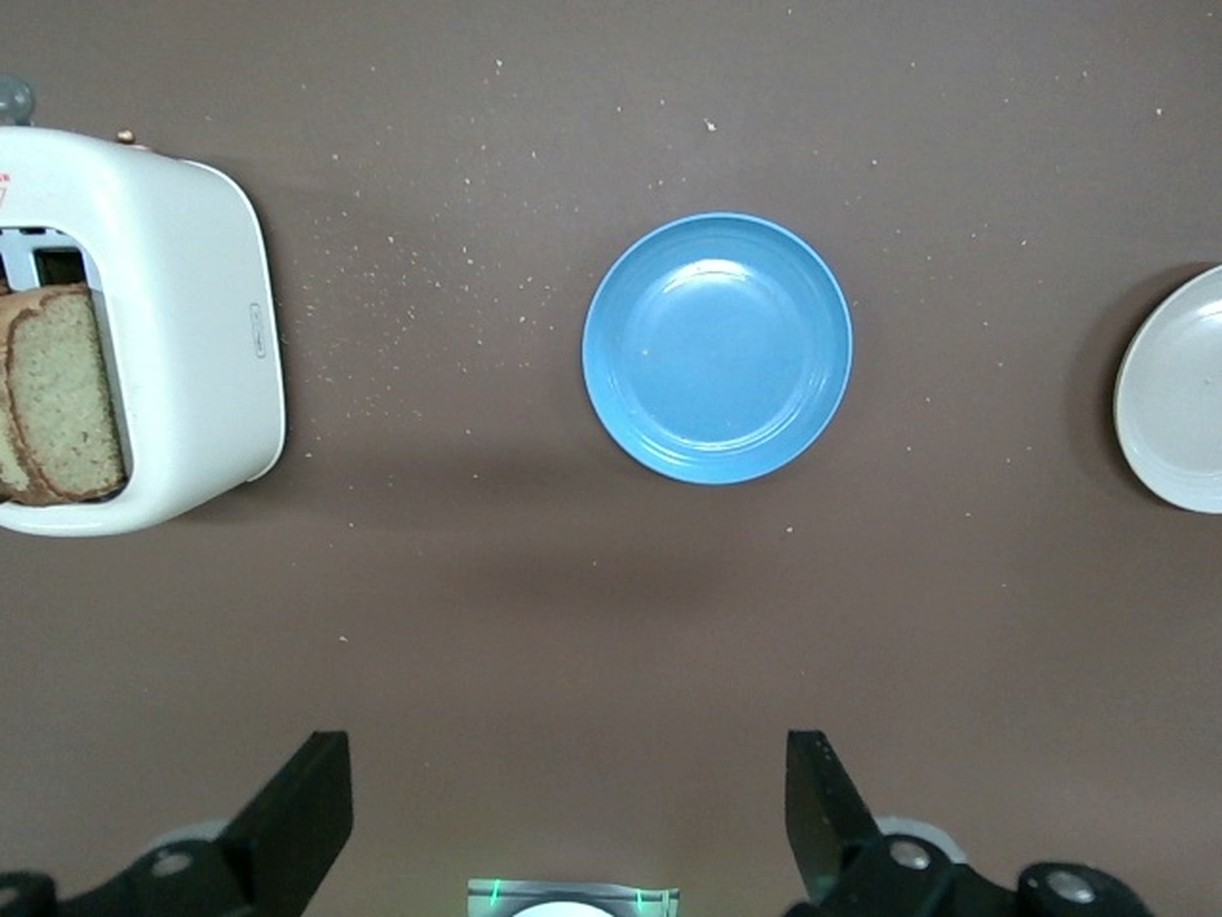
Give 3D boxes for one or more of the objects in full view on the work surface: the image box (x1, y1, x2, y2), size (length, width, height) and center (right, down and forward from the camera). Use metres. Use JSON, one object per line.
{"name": "blue plate", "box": [582, 214, 852, 483], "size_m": [0.193, 0.191, 0.021], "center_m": [0.078, -0.080, 0.557]}

